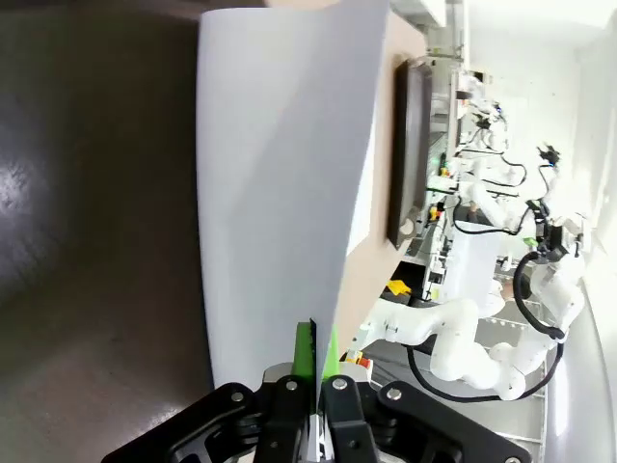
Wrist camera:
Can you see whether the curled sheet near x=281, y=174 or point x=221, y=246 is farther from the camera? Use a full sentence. Looking at the curled sheet near x=281, y=174 and point x=221, y=246, the one further back is point x=221, y=246.
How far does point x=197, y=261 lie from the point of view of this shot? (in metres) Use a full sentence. The distance between the lens and point x=197, y=261 is 0.226m.
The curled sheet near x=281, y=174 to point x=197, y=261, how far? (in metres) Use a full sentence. A straight line from the curled sheet near x=281, y=174 to point x=197, y=261 would be 0.106m long.
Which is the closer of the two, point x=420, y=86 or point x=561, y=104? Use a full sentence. Weighing point x=420, y=86 against point x=561, y=104 for camera distance, the nearer is point x=420, y=86.
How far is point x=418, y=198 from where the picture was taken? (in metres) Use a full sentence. In camera coordinates, point x=418, y=198 has a depth of 0.897m.
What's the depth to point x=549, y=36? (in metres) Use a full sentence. Measured from the camera, point x=549, y=36 is 3.558m away.
